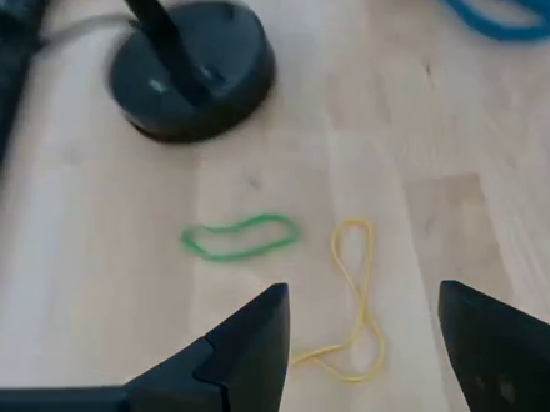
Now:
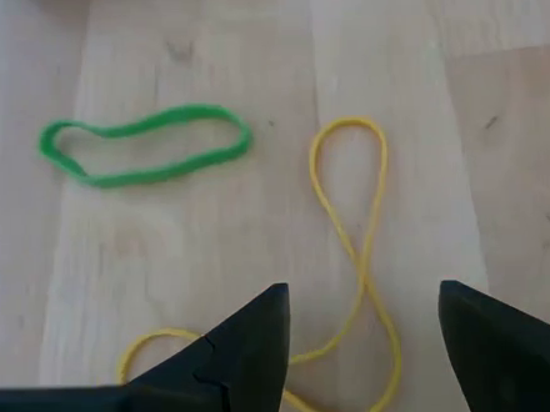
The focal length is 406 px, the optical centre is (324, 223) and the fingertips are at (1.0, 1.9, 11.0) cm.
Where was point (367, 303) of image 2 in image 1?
[366, 322]
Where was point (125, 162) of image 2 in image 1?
[229, 247]
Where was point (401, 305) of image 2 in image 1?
[384, 323]
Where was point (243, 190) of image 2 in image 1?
[296, 261]
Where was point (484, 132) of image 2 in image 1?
[425, 229]
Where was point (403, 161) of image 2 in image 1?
[381, 244]
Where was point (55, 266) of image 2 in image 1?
[194, 308]
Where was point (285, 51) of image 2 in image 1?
[314, 181]
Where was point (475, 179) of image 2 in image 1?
[421, 255]
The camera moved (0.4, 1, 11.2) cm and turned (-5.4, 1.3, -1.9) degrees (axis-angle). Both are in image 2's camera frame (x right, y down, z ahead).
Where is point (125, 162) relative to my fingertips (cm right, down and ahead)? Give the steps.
Match in image 1: (229, 247)
Lens distortion: small
Without the rotation = (229, 247) rotated by (5.4, -1.3, 1.9) degrees = (219, 205)
Parallax in x = 219 − 125 = 94 px
Pixels from centre = 219 − 324 = -105 px
Depth = (focal length × move right − pixels from centre × move ahead) ÷ parallax = (406 × 0.4 − (-105) × 11.2) ÷ 94 = (162.4 − (-1176)) ÷ 94 = 1338.4 ÷ 94 = 14.2 cm
Right of the camera = (x − centre x) × depth ÷ focal length = (125 − 324) × 14.2 ÷ 406 = -7.0 cm
Down from the camera = (y − centre y) × depth ÷ focal length = (162 − 223) × 14.2 ÷ 406 = -2.1 cm
Offset = (right, down, depth) − fingertips = (-7.0, -2.1, 14.2) − (1.0, 1.9, 11.0) = (-8.0, -4.0, 3.2) cm
Would the fingertips close on that exact spot? no
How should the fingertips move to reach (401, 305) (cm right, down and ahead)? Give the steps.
Match in image 1: (384, 323)
Lens distortion: small
Without the rotation = (384, 323) rotated by (5.4, -1.3, 1.9) degrees = (371, 285)
Parallax in x = 371 − 401 = -30 px
Pixels from centre = 371 − 324 = 47 px
Depth = (focal length × move right − pixels from centre × move ahead) ÷ parallax = (406 × 0.4 − 47 × 11.2) ÷ (-30) = (162.4 − 526.4) ÷ (-30) = -364 ÷ (-30) = 12.1 cm
Right of the camera = (x − centre x) × depth ÷ focal length = (401 − 324) × 12.1 ÷ 406 = 2.3 cm
Down from the camera = (y − centre y) × depth ÷ focal length = (305 − 223) × 12.1 ÷ 406 = 2.4 cm
Offset = (right, down, depth) − fingertips = (2.3, 2.4, 12.1) − (1.0, 1.9, 11.0) = (1.3, 0.5, 1.1) cm
Would the fingertips close on that exact spot? maybe
